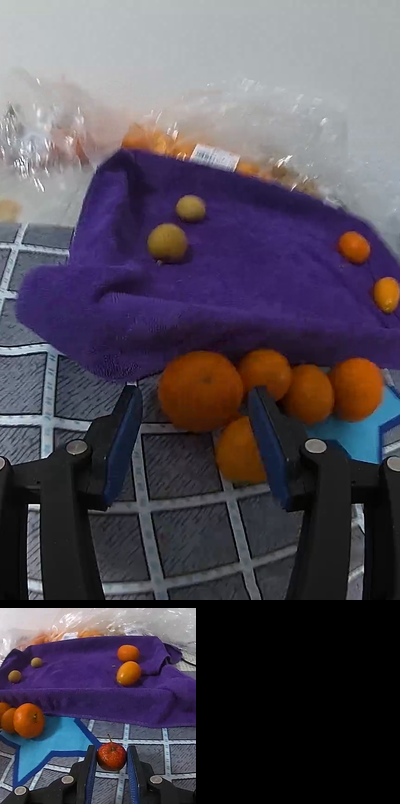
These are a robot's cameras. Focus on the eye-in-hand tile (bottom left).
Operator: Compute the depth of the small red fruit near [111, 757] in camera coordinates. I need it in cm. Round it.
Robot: Close to 11 centimeters.
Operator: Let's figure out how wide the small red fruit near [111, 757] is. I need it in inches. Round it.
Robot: That'd be about 1 inch.
